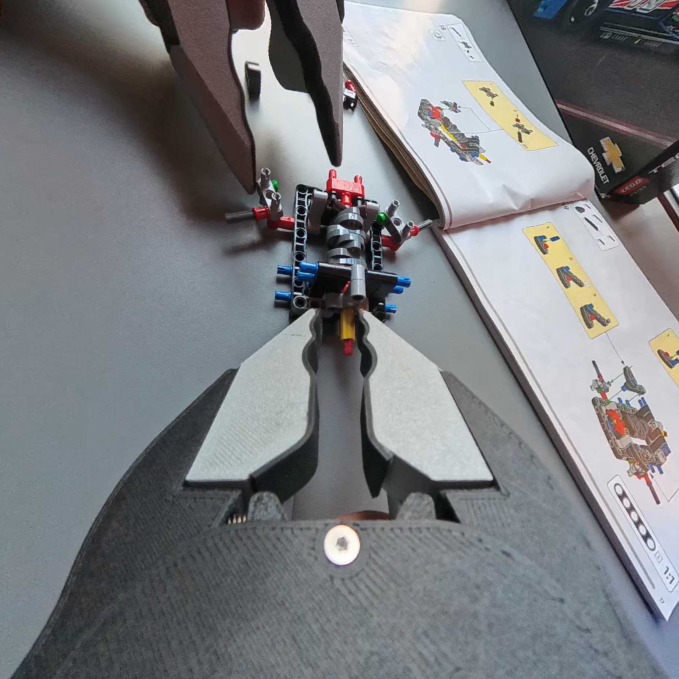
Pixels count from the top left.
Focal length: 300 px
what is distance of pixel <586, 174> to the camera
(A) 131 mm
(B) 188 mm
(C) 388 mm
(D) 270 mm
D
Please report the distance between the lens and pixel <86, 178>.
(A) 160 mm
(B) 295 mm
A
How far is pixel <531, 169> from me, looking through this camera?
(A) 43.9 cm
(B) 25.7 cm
B
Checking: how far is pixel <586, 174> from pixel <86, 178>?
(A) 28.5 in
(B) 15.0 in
B
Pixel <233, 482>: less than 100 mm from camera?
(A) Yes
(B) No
A
